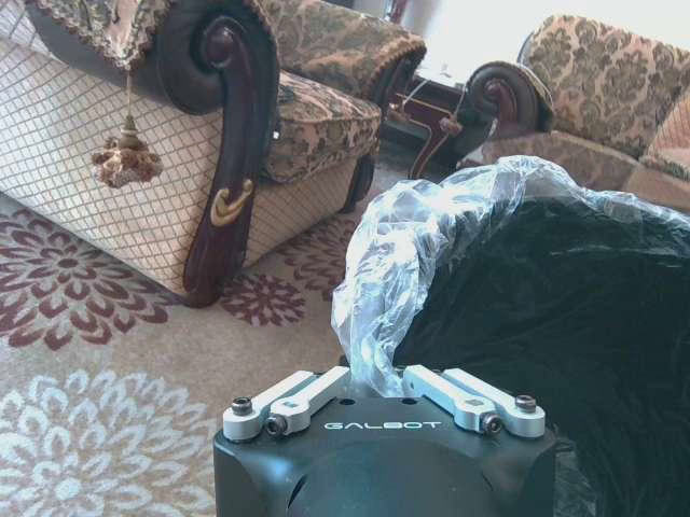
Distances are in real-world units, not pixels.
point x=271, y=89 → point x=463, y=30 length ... 2.15m
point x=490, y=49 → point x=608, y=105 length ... 0.77m
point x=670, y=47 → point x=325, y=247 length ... 1.92m
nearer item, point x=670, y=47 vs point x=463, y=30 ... point x=670, y=47
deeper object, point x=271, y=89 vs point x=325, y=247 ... point x=325, y=247
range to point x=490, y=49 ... 2.46m
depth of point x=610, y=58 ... 2.02m
